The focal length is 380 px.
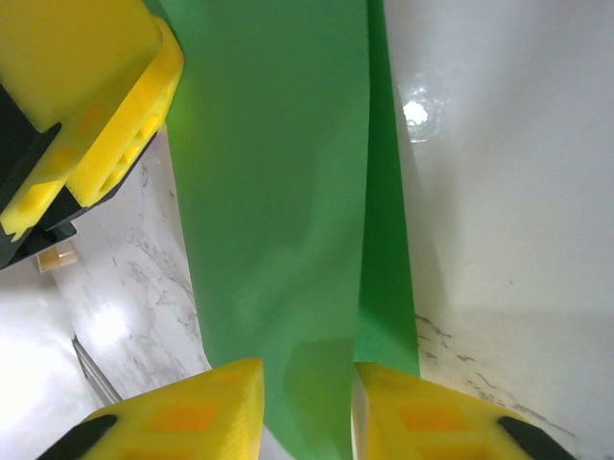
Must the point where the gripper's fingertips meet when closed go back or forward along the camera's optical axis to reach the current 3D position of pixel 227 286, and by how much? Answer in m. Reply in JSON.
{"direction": "forward", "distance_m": 0.044}

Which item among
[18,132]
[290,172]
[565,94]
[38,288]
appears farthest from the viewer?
[38,288]

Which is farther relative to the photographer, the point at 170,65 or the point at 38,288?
the point at 38,288

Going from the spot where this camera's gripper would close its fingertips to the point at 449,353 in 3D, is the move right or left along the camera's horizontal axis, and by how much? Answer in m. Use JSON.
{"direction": "right", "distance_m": 0.030}

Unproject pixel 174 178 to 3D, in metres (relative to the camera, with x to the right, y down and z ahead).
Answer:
(-0.053, -0.022, 0.150)

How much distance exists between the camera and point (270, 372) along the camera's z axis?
126mm

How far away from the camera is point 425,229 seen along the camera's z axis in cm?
7.4

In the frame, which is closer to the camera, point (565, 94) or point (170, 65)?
point (565, 94)

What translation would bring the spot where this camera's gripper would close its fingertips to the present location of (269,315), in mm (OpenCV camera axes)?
(-12, -10, 26)

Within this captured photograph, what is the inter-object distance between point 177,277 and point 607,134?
0.561 feet

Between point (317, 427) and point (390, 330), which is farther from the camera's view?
point (317, 427)

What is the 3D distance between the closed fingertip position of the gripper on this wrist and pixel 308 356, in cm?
1.4

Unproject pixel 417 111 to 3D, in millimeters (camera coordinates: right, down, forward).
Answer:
(20, -22, 68)

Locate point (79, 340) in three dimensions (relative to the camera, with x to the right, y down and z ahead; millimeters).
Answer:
(-356, 168, 585)

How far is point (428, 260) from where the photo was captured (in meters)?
0.076

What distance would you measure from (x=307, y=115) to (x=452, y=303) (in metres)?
0.051

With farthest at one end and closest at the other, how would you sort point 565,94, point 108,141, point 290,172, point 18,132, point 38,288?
point 38,288 → point 108,141 → point 290,172 → point 18,132 → point 565,94

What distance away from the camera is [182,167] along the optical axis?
0.453ft

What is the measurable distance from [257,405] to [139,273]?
0.169 metres

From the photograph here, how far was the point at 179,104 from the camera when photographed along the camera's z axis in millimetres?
126

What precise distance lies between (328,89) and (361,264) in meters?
0.039

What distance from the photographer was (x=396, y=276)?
0.269 feet

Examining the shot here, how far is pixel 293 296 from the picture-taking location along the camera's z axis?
0.107 metres

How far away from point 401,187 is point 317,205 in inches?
0.89

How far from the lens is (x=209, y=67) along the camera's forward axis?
107 mm

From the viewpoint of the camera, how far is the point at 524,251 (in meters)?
0.062

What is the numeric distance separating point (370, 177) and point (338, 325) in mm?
39
